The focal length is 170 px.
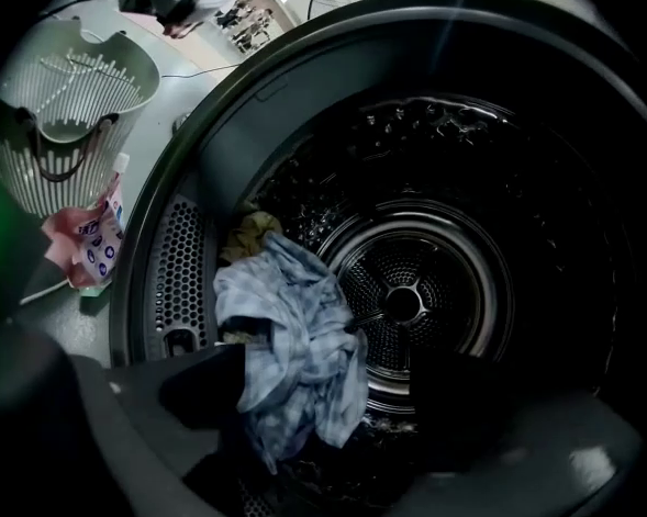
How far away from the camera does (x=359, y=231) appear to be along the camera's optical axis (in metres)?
0.47

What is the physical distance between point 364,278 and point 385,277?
0.06 meters

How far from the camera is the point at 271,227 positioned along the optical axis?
27.2cm

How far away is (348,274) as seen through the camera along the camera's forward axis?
0.48 metres

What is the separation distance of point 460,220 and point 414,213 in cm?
12.6

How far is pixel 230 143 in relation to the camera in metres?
0.20

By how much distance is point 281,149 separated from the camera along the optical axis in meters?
0.24

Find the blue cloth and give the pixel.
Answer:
(294,348)

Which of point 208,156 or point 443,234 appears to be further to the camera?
point 443,234

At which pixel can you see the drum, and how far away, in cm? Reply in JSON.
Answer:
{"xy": [405, 302], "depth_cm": 41.4}

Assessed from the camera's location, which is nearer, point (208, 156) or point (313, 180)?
point (208, 156)

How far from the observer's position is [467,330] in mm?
329

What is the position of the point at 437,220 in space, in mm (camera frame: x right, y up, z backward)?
(305, 106, -391)

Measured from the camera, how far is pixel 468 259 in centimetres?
35.7

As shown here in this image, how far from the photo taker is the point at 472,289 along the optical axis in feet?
1.13

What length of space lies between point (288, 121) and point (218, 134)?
10.6 centimetres

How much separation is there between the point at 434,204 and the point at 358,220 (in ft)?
0.69

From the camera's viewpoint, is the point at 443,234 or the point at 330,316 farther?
the point at 443,234

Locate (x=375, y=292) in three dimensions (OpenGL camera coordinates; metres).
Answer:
(0.146, -0.096, -0.451)
